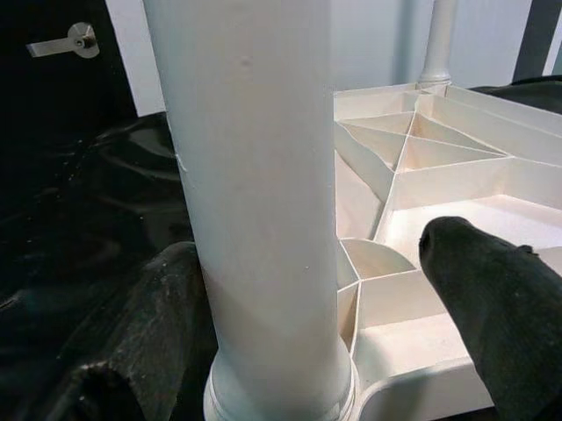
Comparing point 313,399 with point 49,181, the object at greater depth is point 49,181.
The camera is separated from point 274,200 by 7.5 cm.
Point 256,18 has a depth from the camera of 6.0 cm.
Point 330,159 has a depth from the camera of 8.2 cm.
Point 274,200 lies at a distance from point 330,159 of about 1.8 cm.
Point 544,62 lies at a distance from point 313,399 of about 92.6 cm.
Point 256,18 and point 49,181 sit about 47.8 cm from each other.
